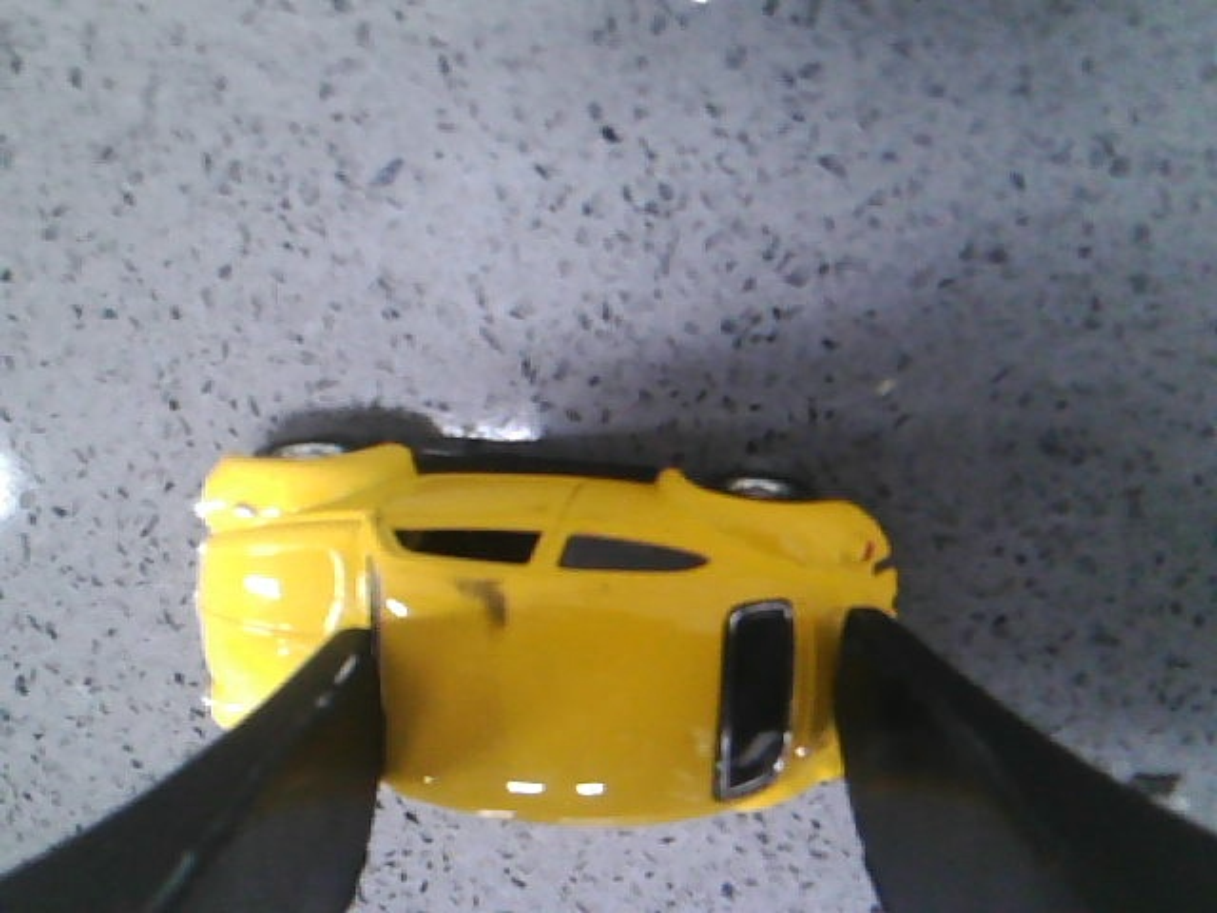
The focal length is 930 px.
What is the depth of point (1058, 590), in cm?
14.0
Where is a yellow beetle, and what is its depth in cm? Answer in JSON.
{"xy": [605, 647], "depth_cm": 10.9}
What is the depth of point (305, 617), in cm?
12.0
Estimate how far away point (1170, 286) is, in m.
0.130
